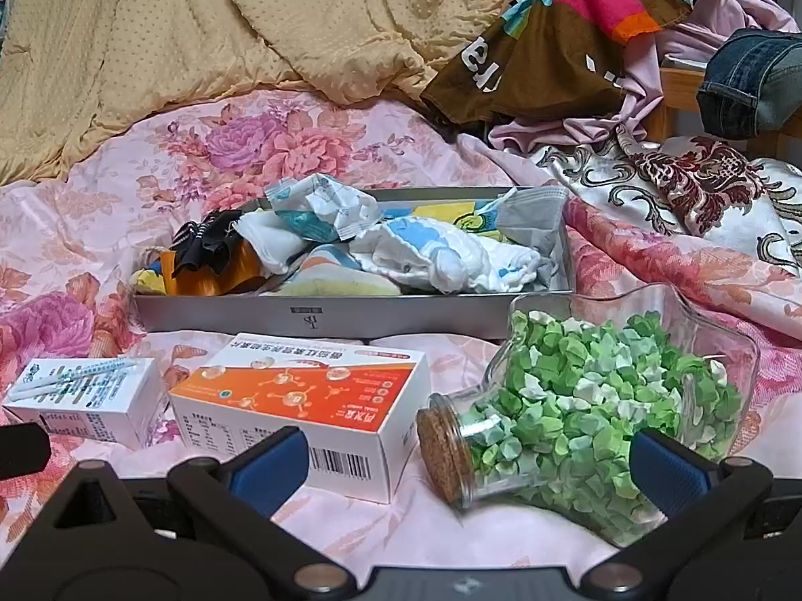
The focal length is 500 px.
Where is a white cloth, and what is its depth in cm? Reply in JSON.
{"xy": [415, 251], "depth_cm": 34.1}
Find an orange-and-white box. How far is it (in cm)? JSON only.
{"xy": [355, 400], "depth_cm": 23.6}
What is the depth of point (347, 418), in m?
0.223
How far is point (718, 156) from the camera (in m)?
0.445
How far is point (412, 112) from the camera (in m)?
0.792
